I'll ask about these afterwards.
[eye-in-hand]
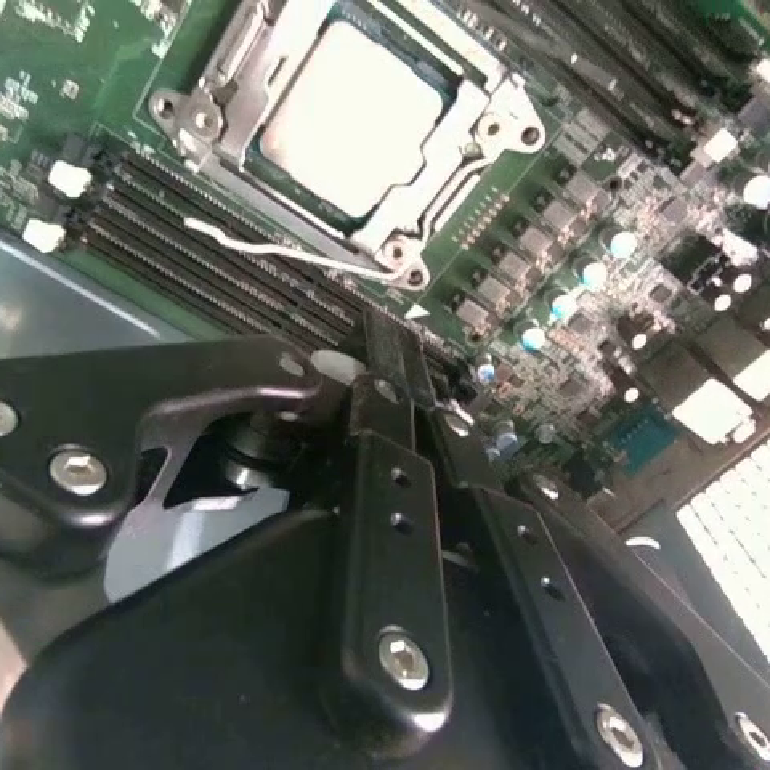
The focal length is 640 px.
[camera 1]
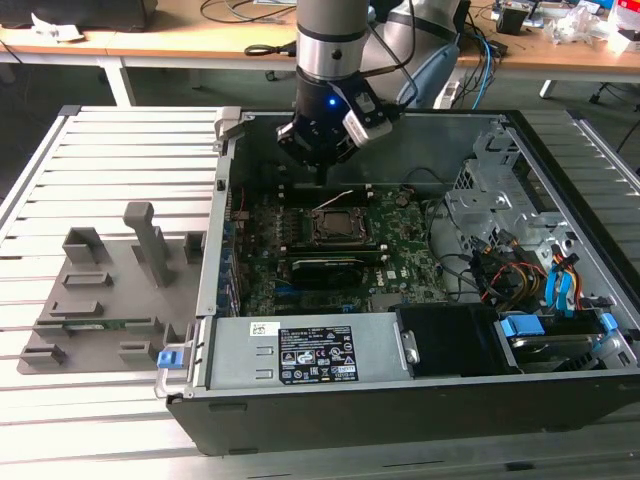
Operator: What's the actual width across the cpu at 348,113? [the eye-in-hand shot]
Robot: 4.4 centimeters
